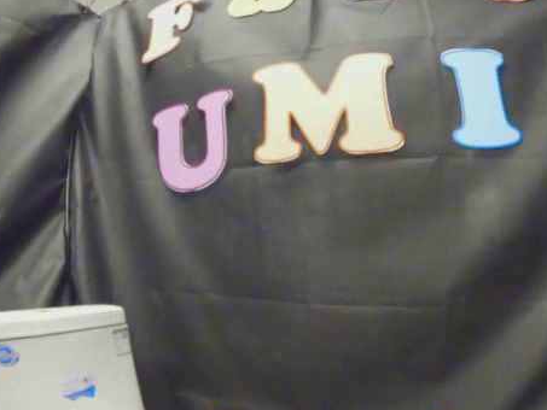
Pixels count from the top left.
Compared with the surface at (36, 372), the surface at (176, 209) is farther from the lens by 0.57 m.
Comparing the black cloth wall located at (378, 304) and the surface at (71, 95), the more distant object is the surface at (71, 95).
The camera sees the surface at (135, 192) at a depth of 1.16 m.
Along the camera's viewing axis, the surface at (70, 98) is 1.21 m out.
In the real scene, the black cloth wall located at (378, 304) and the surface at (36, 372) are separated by 0.69 m, point to point.
